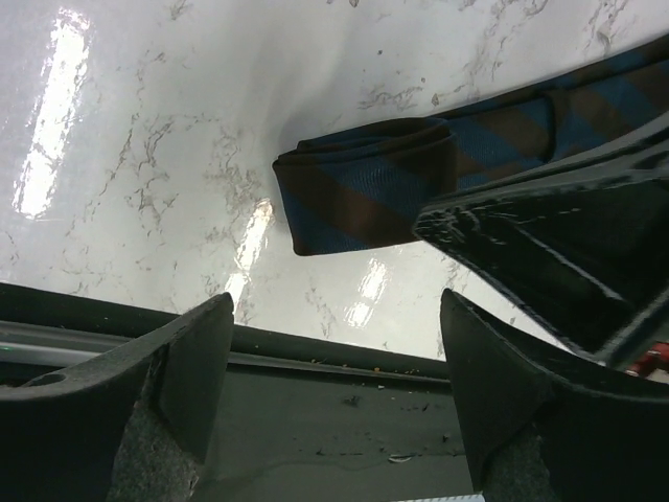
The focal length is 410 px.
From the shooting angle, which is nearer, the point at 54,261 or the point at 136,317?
the point at 54,261

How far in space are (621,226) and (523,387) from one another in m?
0.070

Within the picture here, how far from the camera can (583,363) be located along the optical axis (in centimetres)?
8.4

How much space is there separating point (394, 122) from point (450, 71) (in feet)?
0.175

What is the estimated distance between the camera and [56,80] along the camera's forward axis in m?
0.166

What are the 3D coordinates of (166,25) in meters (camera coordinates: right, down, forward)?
(-0.074, -0.097, 0.174)

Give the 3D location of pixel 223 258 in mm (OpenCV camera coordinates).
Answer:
(-64, 3, 223)

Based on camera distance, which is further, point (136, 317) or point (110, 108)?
point (136, 317)

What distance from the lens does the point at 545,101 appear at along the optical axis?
0.832 feet

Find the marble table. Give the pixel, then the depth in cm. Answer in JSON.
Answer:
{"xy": [157, 157], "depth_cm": 19.2}

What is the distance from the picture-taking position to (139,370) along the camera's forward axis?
0.082 meters

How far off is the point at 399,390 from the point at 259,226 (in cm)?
17.8

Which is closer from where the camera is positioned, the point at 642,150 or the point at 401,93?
the point at 642,150

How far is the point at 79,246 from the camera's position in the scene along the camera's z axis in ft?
0.631

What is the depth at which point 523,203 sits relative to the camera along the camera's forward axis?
135mm

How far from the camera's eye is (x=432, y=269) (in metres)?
0.285

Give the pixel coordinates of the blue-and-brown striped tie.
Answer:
(366, 183)

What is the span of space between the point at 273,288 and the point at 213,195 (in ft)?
0.214

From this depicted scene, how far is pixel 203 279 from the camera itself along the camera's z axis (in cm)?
22.3
